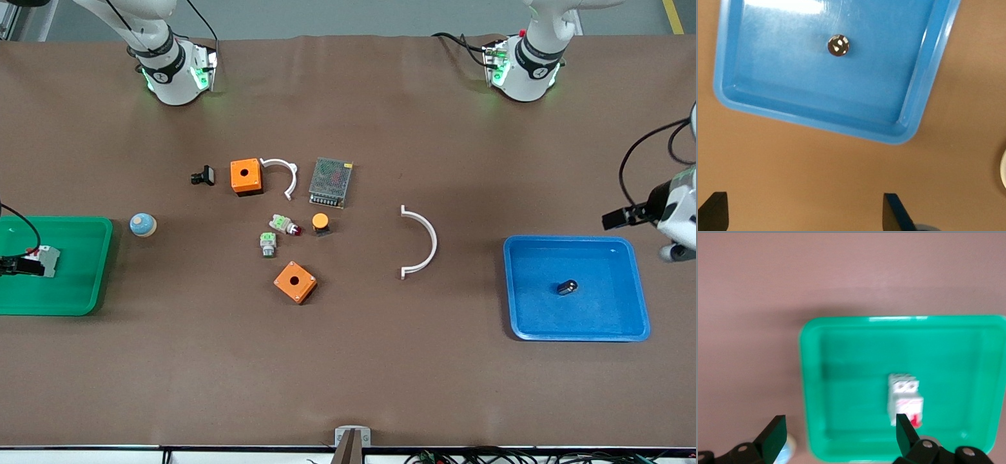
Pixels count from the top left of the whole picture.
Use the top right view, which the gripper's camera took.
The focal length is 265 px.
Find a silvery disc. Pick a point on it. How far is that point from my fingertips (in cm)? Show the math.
Where the fingertips would meet: at (805, 207), depth ≈ 16.4 cm
Silvery disc: at (838, 45), depth ≈ 37.2 cm
Ahead = object depth - fingertip depth = 37.2 - 16.4 = 20.8 cm
Right of the fingertips ≈ 3.4 cm
Down from the fingertips ≈ -15.1 cm
Total distance = sqrt(ahead^2 + right^2 + down^2) = sqrt(20.8^2 + 3.4^2 + (-15.1)^2) = 25.9 cm
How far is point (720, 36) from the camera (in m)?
0.404
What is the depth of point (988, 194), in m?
0.474
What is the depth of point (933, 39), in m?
0.391
